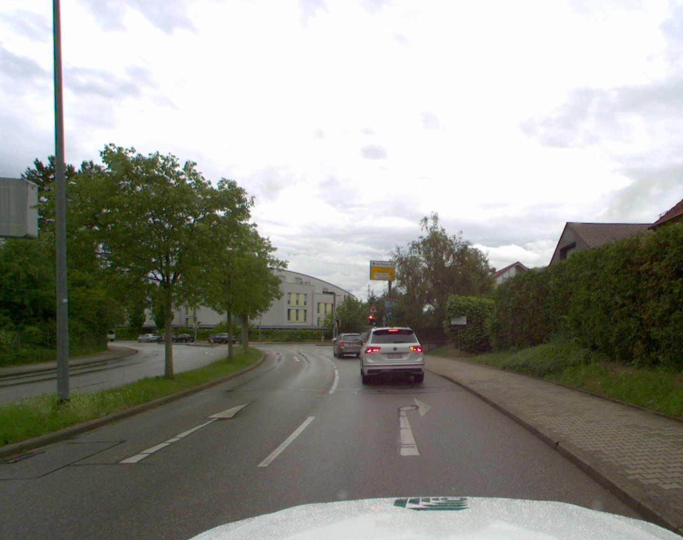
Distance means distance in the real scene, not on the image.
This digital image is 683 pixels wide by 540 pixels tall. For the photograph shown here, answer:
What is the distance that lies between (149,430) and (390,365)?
620cm

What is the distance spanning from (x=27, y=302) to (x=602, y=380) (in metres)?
29.6

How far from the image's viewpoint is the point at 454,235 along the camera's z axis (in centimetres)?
3285

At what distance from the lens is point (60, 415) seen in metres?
8.11

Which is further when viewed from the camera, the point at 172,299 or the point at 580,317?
the point at 172,299

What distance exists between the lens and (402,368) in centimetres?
1196

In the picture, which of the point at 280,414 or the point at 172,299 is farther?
the point at 172,299

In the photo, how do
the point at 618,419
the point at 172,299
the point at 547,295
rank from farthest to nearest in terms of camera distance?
the point at 547,295, the point at 172,299, the point at 618,419

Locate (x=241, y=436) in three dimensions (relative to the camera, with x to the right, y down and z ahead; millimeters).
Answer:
(-1412, 2417, 6702)

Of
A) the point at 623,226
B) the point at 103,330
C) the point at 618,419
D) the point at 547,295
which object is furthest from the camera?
the point at 103,330

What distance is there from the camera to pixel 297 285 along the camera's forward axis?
272 feet

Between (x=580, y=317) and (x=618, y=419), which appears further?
(x=580, y=317)

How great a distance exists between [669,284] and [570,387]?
3408 millimetres

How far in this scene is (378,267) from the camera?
35501 mm

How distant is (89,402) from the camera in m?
8.90

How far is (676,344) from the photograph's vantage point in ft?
22.8

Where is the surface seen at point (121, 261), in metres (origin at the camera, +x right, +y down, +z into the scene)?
(-4.98, -0.11, 11.75)

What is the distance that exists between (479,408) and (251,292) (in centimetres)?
1312

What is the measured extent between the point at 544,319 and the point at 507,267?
62.7 metres

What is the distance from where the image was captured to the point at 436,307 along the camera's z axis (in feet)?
107

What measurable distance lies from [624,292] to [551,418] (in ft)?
12.6

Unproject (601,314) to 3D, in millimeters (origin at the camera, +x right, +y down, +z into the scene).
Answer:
(6016, 982, 9460)

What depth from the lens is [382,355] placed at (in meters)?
12.1
